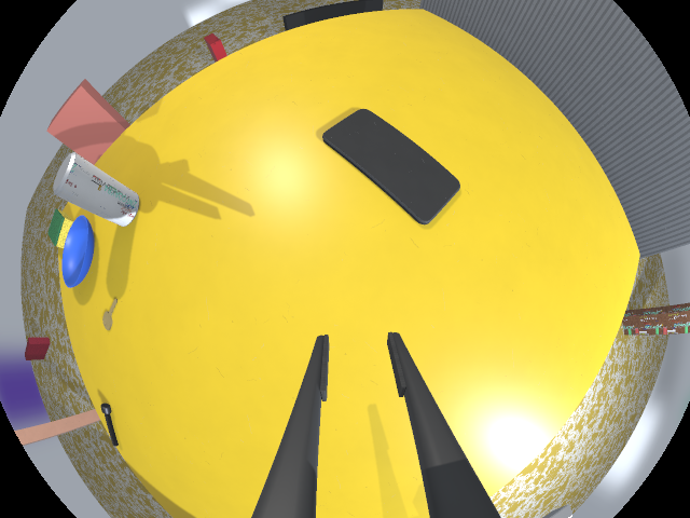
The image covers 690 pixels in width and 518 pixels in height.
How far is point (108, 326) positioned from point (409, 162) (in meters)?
0.453

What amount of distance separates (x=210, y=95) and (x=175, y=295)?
31.6cm

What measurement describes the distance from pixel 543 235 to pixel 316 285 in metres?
0.293

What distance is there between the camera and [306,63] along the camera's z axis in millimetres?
279

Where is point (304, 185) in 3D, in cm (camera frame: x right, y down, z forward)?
(-4.2, -7.8, 23.3)

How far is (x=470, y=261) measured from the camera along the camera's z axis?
21.8 cm

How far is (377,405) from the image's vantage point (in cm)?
19.1

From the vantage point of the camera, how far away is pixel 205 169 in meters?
0.239

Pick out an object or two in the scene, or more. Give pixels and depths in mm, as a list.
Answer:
- key [108,315]: 198 mm
- bowl [83,247]: 216 mm
- can [101,191]: 157 mm
- phone [394,164]: 229 mm

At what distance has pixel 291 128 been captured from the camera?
0.816 ft

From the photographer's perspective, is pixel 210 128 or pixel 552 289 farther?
pixel 210 128

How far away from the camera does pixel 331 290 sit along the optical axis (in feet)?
0.697

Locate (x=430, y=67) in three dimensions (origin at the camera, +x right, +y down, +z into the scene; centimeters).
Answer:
(14.6, -32.6, 28.2)

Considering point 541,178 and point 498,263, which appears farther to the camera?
point 541,178

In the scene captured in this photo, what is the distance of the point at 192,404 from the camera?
0.186 m

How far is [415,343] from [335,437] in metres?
0.125

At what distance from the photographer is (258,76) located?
0.275 metres

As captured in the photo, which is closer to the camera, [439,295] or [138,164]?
[439,295]
